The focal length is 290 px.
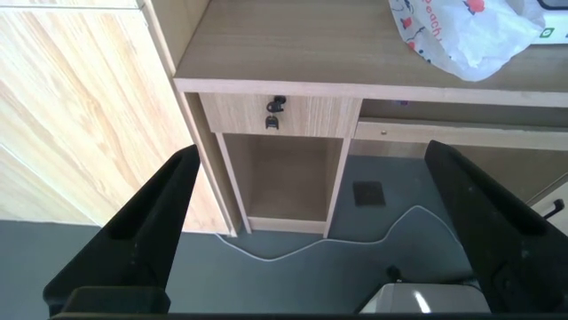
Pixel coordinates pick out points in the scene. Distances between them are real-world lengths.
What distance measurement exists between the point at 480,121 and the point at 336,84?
0.327m

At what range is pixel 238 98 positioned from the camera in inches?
21.32

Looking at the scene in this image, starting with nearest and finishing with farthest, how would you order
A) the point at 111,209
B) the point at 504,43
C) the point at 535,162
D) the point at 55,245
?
the point at 504,43
the point at 535,162
the point at 111,209
the point at 55,245

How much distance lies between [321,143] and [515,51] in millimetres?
773

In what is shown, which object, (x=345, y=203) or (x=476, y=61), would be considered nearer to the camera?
(x=476, y=61)

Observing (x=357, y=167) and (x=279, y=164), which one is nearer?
(x=279, y=164)

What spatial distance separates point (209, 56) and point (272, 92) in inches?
5.59

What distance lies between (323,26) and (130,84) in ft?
1.306

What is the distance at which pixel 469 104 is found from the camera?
0.581 metres

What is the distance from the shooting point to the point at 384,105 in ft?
1.973

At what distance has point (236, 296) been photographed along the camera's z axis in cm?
97.6

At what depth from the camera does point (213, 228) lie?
985 millimetres

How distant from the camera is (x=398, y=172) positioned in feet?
4.185

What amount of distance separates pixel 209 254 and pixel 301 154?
51.3 cm

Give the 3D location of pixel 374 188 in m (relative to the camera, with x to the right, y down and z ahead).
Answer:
(0.377, 0.100, 1.221)

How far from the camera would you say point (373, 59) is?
543mm

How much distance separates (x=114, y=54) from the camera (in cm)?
46.7

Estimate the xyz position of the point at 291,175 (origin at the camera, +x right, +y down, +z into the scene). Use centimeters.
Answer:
(2.6, 4.3, 110.6)

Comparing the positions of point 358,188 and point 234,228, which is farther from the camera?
point 358,188

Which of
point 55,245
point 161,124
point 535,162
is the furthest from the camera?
point 55,245

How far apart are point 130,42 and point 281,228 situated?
2.543ft

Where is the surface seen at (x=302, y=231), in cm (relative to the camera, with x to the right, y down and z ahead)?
(6.4, 24.8, 107.3)

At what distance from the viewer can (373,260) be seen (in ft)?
3.436
